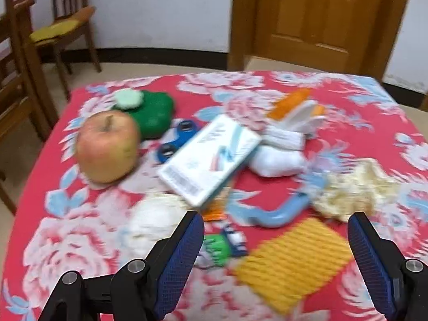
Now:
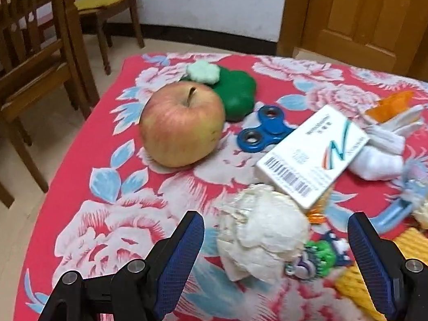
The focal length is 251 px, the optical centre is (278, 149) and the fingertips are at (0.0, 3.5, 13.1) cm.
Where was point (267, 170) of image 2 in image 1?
[165, 177]
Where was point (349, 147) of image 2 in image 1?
[238, 149]
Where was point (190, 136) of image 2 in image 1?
[107, 157]
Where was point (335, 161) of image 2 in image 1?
[223, 163]
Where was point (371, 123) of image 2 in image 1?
[269, 124]
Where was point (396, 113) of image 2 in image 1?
[288, 111]
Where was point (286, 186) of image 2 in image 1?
[180, 190]
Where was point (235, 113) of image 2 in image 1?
[153, 132]
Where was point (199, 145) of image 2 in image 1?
[118, 163]
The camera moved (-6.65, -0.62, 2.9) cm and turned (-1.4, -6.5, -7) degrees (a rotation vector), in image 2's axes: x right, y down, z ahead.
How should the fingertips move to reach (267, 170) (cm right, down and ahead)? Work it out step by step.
Same point in image 1: (165, 177)
Lens distortion: too large to triangulate
Depth by eye: about 17.5 cm
Right of the camera = (x - centre x) * depth / focal length = (267 - 278) * 17.5 / 251 = -0.8 cm
Down from the camera = (y - centre y) * depth / focal length = (170 - 149) * 17.5 / 251 = 1.5 cm
From the fingertips = (right, down, depth) - fingertips = (-0.8, 1.5, 17.5) - (0.0, 3.5, 13.1) = (-0.8, -2.0, 4.4) cm
Between the fingers? no
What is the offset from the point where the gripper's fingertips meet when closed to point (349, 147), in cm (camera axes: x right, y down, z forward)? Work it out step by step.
Same point in image 1: (238, 149)
Lens distortion: small
Without the rotation = (238, 149) rotated by (1.4, 6.5, 7) degrees = (267, 140)
Shift in x = 267 - 349 = -82 px
Pixels from centre = 267 - 278 = -11 px
Depth = (focal length * move right - pixels from centre * move ahead) / shift = (251 * (-6.65) - (-11) * 2.9) / (-82) = (-1669.15 - (-31.9)) / (-82) = -1637.25 / (-82) = 20.0 cm
Right of the camera = (x - centre x) * depth / focal length = (349 - 278) * 20.0 / 251 = 5.7 cm
Down from the camera = (y - centre y) * depth / focal length = (147 - 149) * 20.0 / 251 = -0.2 cm
From the fingertips = (right, down, depth) - fingertips = (5.7, -0.2, 20.0) - (0.0, 3.5, 13.1) = (5.7, -3.7, 6.9) cm
Between the fingers? no
